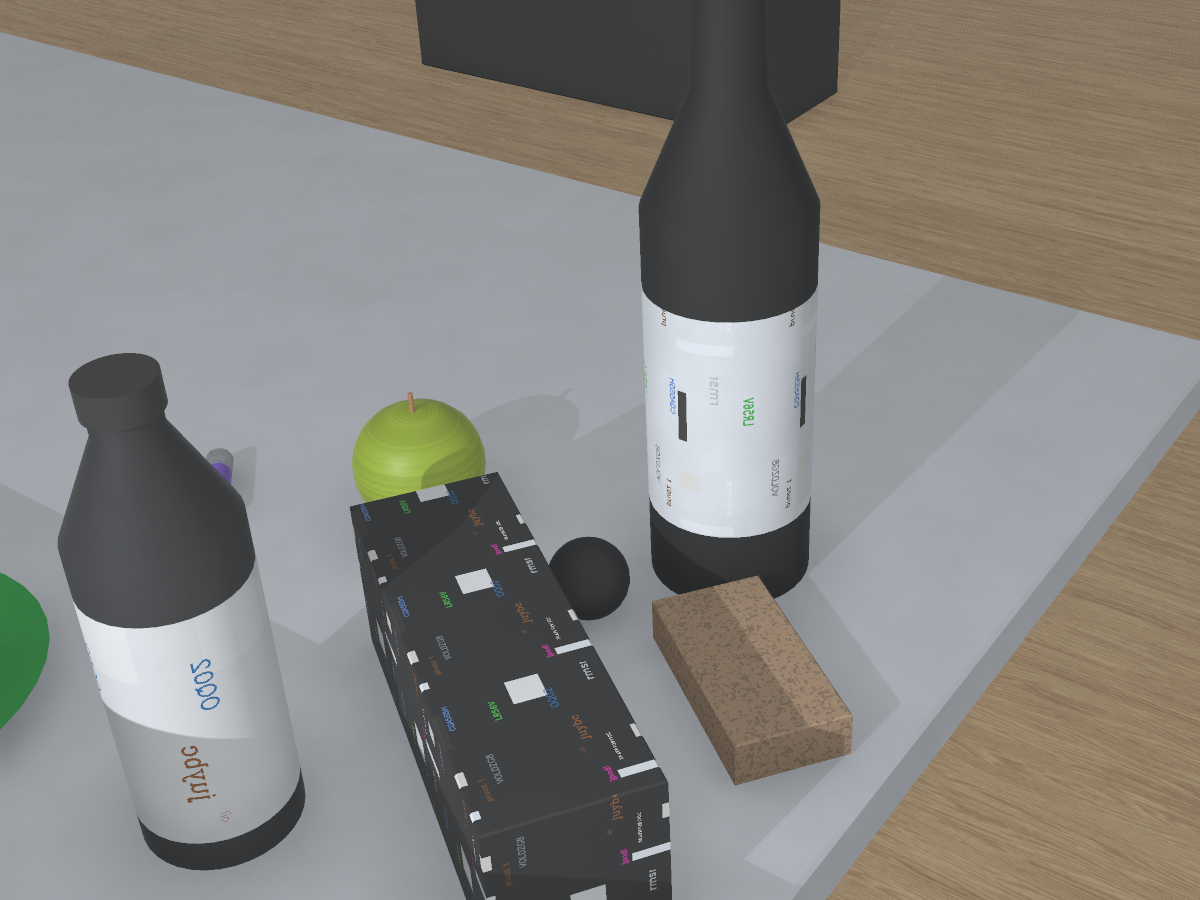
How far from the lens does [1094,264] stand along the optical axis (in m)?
2.493

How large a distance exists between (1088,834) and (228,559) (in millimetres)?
1180

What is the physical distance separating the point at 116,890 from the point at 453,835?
0.136 metres

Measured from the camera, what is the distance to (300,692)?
2.254 feet

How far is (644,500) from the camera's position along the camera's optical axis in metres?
0.797

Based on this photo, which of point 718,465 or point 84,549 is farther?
point 718,465

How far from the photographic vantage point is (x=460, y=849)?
56.5 centimetres

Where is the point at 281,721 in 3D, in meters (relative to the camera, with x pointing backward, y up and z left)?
(-0.598, -0.104, 0.122)

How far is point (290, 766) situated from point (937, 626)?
0.293 meters

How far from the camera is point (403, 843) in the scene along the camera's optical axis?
610 millimetres

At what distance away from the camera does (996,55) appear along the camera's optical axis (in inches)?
130.60

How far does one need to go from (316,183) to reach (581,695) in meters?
0.693

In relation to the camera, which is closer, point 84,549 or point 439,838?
point 84,549

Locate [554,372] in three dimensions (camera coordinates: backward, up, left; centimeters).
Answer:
(-91.0, 4.5, 2.7)

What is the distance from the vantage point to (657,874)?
1.802ft

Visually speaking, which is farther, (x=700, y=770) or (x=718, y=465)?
(x=718, y=465)

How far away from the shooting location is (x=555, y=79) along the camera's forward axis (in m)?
3.223

